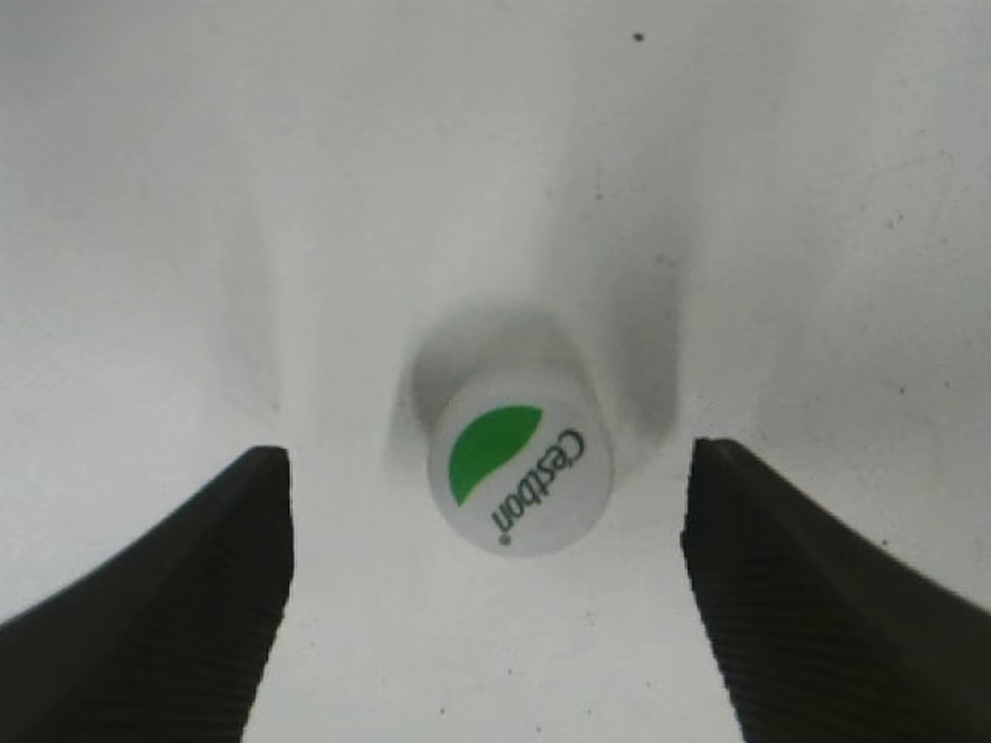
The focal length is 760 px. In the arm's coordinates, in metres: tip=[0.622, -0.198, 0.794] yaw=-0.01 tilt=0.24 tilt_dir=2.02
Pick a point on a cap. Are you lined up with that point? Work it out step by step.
Cap: pixel (519, 468)
Going straight down, the gripper lands at: (494, 488)
Error right in the picture: about 0.004 m
Error up in the picture: about 0.003 m
Picture right, in the arm's axes = (cos(yaw), sin(yaw)) = (cos(-0.01), sin(-0.01)) = (1.000, -0.010)
Picture up, in the arm's axes = (-sin(yaw), cos(yaw)) = (0.010, 1.000)
Move = error right * picture right + error up * picture up = 0.004 * (1.000, -0.010) + 0.003 * (0.010, 1.000) = (0.004, 0.003) m
Target = tip + move = (0.622, -0.198) + (0.004, 0.003) = (0.626, -0.195) m
Length of the move = sqrt(0.004^2 + 0.003^2) = 0.005 m
Lined up (within 0.02 m)? 0.005 < 0.02, so yes
